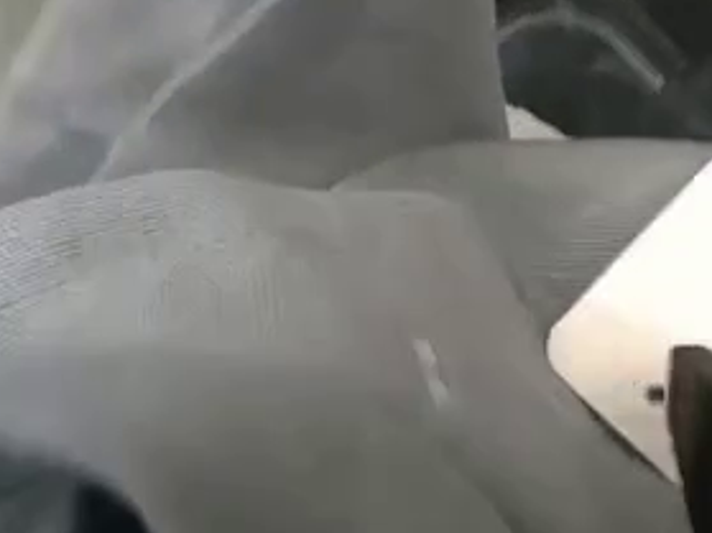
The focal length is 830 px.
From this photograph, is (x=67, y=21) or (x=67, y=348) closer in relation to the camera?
(x=67, y=348)

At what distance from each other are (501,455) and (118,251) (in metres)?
0.050

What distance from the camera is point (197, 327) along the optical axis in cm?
9.1

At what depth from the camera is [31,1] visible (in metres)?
1.341

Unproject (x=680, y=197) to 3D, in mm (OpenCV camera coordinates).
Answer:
(44, -9, 107)

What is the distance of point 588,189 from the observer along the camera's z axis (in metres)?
0.113

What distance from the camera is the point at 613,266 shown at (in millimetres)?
107

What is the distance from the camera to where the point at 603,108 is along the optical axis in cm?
20.4

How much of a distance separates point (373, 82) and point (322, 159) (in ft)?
0.047

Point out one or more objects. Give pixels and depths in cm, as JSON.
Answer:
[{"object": "grey towel", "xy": [274, 355], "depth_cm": 8.9}]

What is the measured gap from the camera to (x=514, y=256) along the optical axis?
112 mm

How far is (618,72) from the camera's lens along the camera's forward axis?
0.664 feet

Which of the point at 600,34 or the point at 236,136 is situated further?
the point at 600,34

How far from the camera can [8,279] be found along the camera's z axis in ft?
0.327

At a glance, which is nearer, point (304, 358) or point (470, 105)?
point (304, 358)

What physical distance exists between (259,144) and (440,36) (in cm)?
3.3

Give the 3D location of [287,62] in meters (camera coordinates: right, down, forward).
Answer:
(-0.010, -0.030, 0.124)
